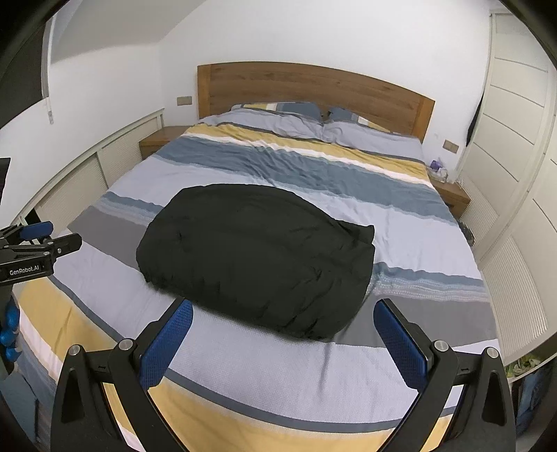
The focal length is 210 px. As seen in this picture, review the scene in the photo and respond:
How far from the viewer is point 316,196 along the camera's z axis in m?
0.745

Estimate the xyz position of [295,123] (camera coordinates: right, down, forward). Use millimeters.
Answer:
(79, -715, 1224)

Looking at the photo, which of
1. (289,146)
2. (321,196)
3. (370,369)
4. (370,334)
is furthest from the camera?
(289,146)

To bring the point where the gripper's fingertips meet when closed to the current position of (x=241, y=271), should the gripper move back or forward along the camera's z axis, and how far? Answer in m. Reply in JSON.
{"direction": "forward", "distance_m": 0.253}

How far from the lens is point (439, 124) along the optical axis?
118.3cm

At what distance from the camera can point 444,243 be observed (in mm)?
621

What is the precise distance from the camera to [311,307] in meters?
0.354

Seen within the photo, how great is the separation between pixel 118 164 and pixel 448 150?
2.734m

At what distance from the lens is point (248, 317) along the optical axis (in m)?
0.356

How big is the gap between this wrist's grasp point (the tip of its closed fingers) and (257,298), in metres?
0.249

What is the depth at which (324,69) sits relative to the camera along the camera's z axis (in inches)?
44.89

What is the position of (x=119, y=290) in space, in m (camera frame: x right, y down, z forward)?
(-0.397, 0.131, 0.397)

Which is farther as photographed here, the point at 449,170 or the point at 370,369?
the point at 449,170

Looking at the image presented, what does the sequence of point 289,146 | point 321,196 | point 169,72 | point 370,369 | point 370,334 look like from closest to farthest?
point 370,369 < point 370,334 < point 321,196 < point 289,146 < point 169,72

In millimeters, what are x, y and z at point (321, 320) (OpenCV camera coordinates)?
(65, 146, 347)

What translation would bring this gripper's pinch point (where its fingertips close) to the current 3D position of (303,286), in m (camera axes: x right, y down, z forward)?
(0.035, 0.054, 0.254)

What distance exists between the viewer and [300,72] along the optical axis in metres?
1.188

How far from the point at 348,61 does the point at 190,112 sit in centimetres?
138.0

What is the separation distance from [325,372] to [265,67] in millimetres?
1718

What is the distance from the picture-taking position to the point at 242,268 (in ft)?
1.262

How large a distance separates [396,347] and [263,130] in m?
1.344

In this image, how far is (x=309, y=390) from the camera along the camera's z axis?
307 millimetres

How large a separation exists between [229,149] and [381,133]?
937mm

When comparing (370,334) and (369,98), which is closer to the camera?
(370,334)

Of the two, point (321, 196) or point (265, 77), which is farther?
point (265, 77)

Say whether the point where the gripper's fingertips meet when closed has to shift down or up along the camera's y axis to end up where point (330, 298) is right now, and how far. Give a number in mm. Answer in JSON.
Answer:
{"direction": "down", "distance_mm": 76}

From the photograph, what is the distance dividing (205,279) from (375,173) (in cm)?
93.0
